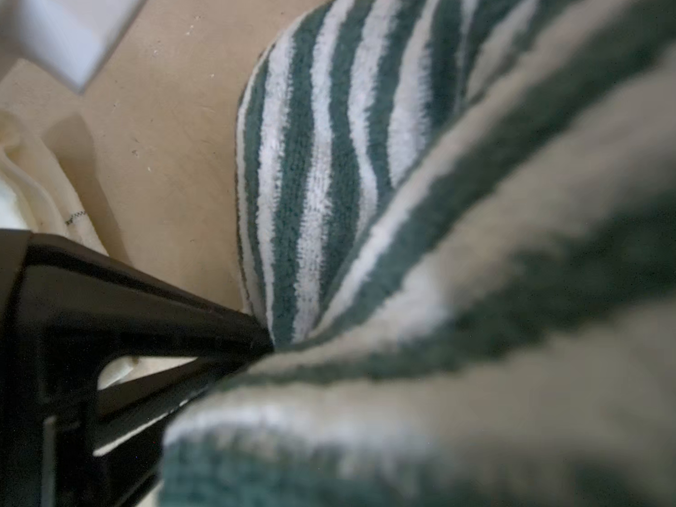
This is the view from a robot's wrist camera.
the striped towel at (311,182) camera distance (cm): 8
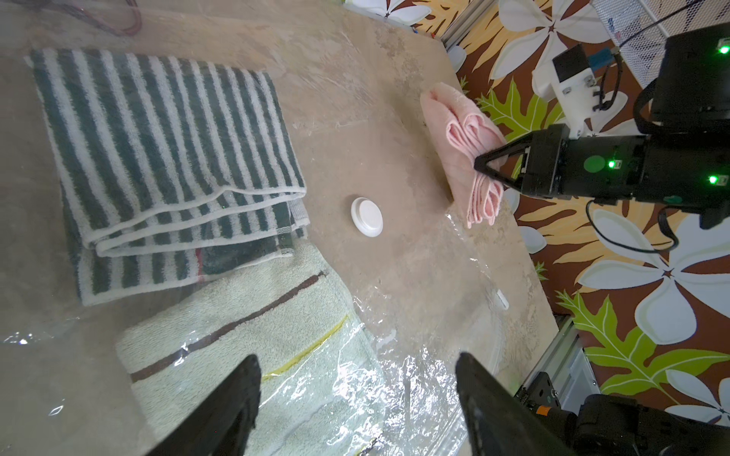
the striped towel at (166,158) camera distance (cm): 22
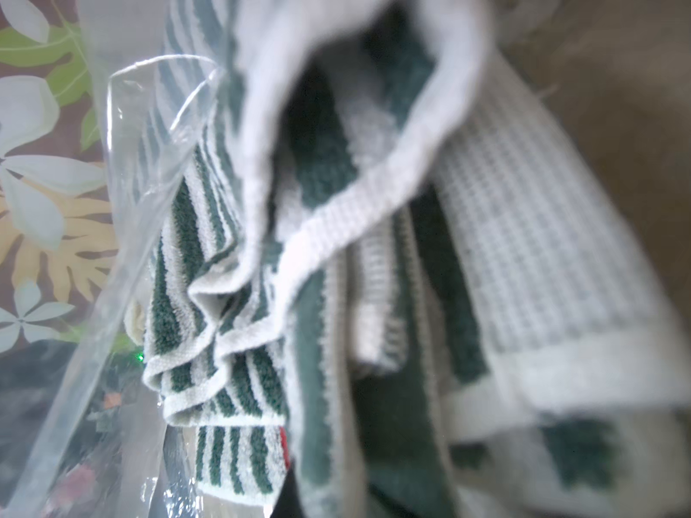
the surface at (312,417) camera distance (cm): 6
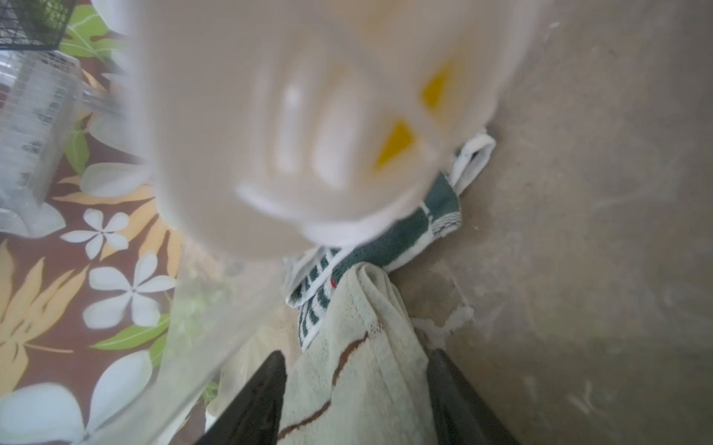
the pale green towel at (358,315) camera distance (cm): 12
